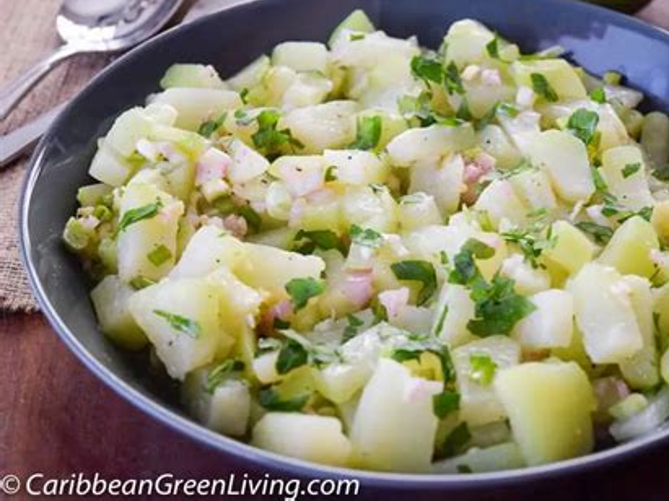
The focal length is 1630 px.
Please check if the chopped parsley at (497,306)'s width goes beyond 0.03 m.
No
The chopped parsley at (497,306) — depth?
About 0.475 m
